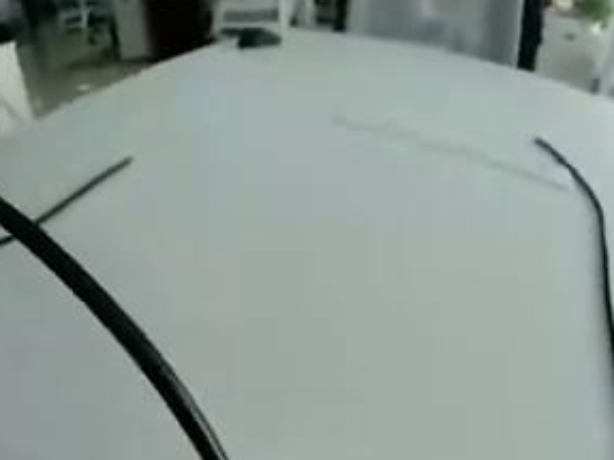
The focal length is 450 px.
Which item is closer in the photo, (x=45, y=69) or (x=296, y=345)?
(x=296, y=345)

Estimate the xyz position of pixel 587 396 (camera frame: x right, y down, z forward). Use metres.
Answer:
(0.185, 0.097, 0.236)

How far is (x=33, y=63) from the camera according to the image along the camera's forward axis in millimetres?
3886

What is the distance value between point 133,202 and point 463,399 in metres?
0.328

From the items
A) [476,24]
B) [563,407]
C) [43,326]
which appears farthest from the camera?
[476,24]

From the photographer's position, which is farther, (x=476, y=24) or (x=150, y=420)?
(x=476, y=24)

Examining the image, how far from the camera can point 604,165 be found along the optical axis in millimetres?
540

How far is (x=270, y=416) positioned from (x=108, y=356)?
0.110 m

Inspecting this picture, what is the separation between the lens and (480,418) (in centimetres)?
22.7

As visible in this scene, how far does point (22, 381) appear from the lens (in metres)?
0.227

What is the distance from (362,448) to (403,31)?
42.60 inches

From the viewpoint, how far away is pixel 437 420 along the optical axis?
0.226 meters

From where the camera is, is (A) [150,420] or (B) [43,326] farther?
(B) [43,326]

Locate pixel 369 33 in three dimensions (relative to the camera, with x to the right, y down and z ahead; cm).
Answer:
(17.7, -51.7, 110.6)

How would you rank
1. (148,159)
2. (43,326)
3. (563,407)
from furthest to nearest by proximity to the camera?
(148,159)
(43,326)
(563,407)

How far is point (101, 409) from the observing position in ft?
0.718

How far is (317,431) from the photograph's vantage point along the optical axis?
0.720 ft

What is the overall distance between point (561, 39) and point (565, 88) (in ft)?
8.286

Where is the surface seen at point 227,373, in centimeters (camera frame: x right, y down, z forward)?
(-4.4, 8.2, 24.8)

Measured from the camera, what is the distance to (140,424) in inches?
8.41

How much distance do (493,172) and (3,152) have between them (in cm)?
63.0

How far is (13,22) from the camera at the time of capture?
13.163 feet

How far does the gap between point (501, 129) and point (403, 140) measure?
0.586 ft
